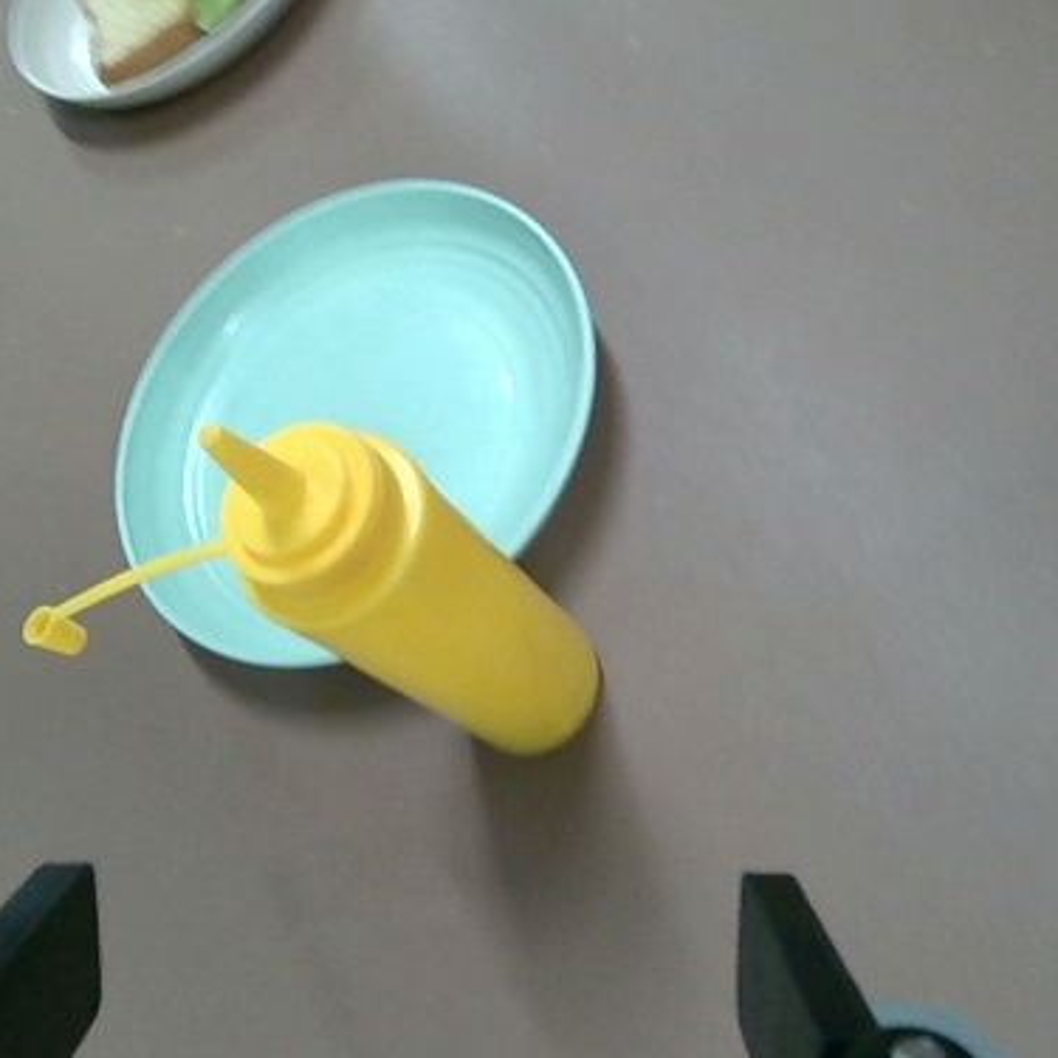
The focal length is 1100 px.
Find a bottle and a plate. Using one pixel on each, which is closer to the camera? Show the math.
Bottle: at (339, 534), depth ≈ 22.2 cm
Plate: at (410, 311), depth ≈ 43.3 cm
Compare the depths: 22.2 < 43.3
Answer: bottle
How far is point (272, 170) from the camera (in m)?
0.513
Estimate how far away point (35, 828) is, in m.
0.409
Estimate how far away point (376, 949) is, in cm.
33.8
